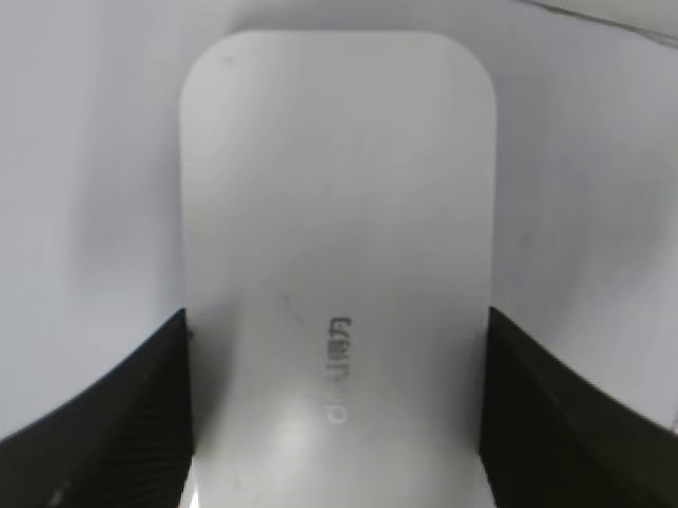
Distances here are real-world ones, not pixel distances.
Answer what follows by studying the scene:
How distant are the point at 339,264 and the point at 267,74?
0.041 m

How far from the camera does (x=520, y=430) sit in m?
0.087

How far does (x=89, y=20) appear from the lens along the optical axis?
132mm

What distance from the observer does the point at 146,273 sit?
0.147 metres

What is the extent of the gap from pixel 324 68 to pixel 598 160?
86 mm

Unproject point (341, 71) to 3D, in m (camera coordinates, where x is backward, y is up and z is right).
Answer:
(-0.103, 0.032, 0.000)

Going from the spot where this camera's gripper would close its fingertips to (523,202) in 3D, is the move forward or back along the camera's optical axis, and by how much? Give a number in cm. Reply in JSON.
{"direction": "forward", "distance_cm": 2.5}

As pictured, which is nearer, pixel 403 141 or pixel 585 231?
pixel 403 141

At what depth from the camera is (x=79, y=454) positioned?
68 mm

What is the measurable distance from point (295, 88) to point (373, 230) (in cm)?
3.2

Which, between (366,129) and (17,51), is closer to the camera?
(366,129)

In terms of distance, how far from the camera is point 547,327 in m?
0.155

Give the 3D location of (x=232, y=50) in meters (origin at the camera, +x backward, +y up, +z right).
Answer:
(-0.104, 0.037, -0.022)

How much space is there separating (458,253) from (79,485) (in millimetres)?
75

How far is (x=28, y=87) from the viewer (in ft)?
0.443

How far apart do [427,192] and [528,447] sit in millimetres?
49

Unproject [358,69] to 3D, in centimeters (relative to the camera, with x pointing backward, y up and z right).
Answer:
(-10.3, 3.3, 0.3)

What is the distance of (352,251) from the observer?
0.106 m

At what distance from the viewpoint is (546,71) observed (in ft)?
0.460

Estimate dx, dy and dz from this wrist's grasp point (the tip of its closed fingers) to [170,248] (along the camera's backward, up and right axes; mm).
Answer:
(-24, 22, -47)

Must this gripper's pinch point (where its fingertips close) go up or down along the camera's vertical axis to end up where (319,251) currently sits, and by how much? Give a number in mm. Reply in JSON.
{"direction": "up", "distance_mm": 22}

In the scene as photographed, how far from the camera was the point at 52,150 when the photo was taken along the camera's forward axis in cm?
13.9

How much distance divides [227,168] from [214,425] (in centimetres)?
5.4

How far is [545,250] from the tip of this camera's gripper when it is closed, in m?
0.069

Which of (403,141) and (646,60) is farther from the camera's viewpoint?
(646,60)
